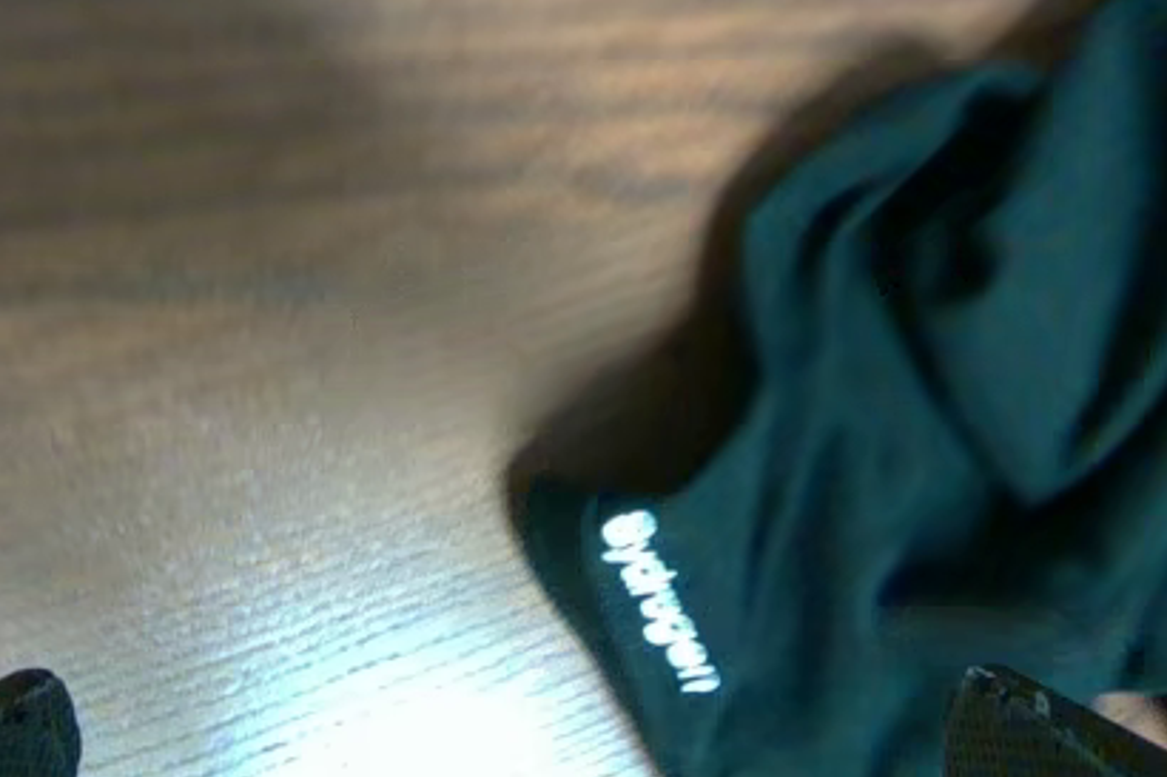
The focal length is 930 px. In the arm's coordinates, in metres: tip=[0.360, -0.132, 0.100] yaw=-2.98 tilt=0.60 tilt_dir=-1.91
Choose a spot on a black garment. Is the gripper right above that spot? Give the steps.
Black garment: at (1060, 476)
Going straight down, the gripper lands at: (346, 575)
Offset right in the image ≈ 0.176 m
Offset up in the image ≈ 0.022 m
Image right, in the arm's axes = (cos(yaw), sin(yaw)) = (cos(-2.98), sin(-2.98)) = (-0.987, -0.161)
Image up, in the arm's axes = (-sin(yaw), cos(yaw)) = (0.161, -0.987)
Move = offset right · image right + offset up · image up = 0.176 · (-0.987, -0.161) + 0.022 · (0.161, -0.987) = (-0.170, -0.050) m
New position = tip + move = (0.360, -0.132) + (-0.170, -0.050) = (0.190, -0.182) m
Distance to move = √((-0.170)² + (-0.050)²) = 0.177 m
Lined up (within 0.02 m)? 0.177 ≥ 0.02, so no
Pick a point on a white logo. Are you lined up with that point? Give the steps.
White logo: at (630, 530)
Going straight down, the gripper lands at: (346, 575)
Offset right in the image ≈ 0.057 m
Offset up in the image ≈ 0.010 m
Image right, in the arm's axes = (cos(yaw), sin(yaw)) = (cos(-2.98), sin(-2.98)) = (-0.987, -0.161)
Image up, in the arm's axes = (-sin(yaw), cos(yaw)) = (0.161, -0.987)
Move = offset right · image right + offset up · image up = 0.057 · (-0.987, -0.161) + 0.010 · (0.161, -0.987) = (-0.055, -0.019) m
New position = tip + move = (0.360, -0.132) + (-0.055, -0.019) = (0.305, -0.151) m
Distance to move = √((-0.055)² + (-0.019)²) = 0.058 m
Lined up (within 0.02 m)? 0.058 ≥ 0.02, so no
